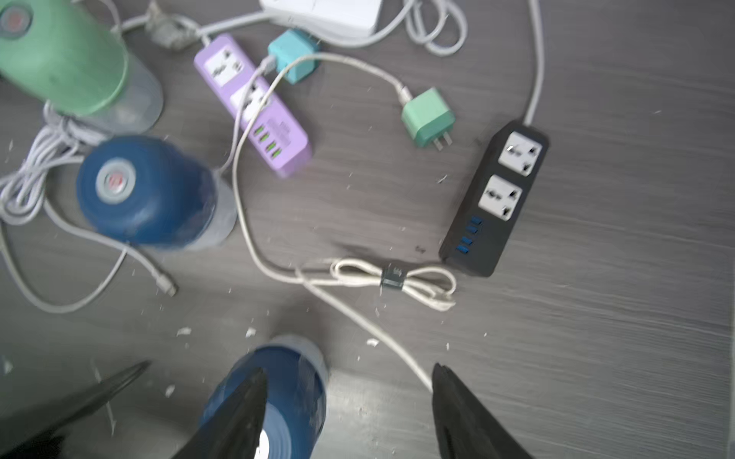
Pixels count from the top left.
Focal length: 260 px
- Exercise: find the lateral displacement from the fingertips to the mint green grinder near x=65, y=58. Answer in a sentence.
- Seen from the wrist camera, the mint green grinder near x=65, y=58 is offset from the fingertips by 24.1 centimeters to the left.
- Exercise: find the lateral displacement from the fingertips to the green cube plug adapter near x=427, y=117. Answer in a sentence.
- Seen from the wrist camera, the green cube plug adapter near x=427, y=117 is offset from the fingertips by 7.7 centimeters to the right.
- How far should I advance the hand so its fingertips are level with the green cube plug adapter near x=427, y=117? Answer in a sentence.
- The forward distance from the fingertips along the gripper's pointing direction to the green cube plug adapter near x=427, y=117 is 24.0 centimeters.
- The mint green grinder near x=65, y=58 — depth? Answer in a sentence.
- The camera sees the mint green grinder near x=65, y=58 at a depth of 21.3 centimeters.
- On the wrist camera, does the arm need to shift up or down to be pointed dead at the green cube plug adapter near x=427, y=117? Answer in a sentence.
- For the fingers to point right at the green cube plug adapter near x=427, y=117, the wrist-cam view says move up.
